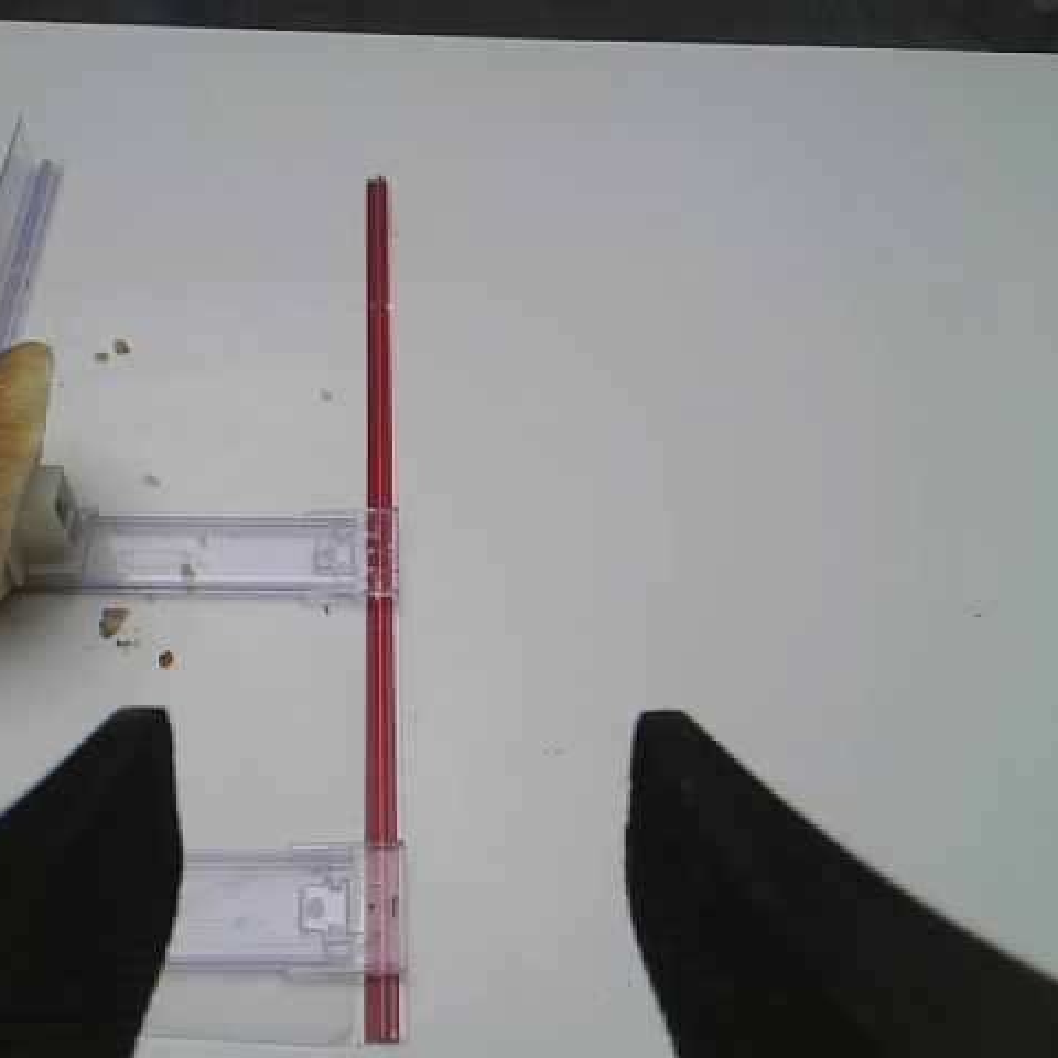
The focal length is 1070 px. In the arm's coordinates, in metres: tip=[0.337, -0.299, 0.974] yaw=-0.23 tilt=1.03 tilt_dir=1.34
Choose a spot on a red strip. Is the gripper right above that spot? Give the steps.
Red strip: at (380, 554)
Going straight down, the gripper lands: below the picture
Gap right in the picture ≈ -0.005 m
Gap up in the picture ≈ 0.184 m
Picture right, in the arm's axes = (cos(yaw), sin(yaw)) = (cos(-0.23), sin(-0.23)) = (0.974, -0.228)
Picture up, in the arm's axes = (-sin(yaw), cos(yaw)) = (0.228, 0.974)
Move = gap right × picture right + gap up × picture up = -0.005 × (0.974, -0.228) + 0.184 × (0.228, 0.974) = (0.037, 0.180) m
New position = tip + move = (0.337, -0.299) + (0.037, 0.180) = (0.374, -0.119) m
Distance to move = √(0.037² + 0.180²) = 0.184 m
Lined up (within 0.02 m)? 0.184 ≥ 0.02, so no
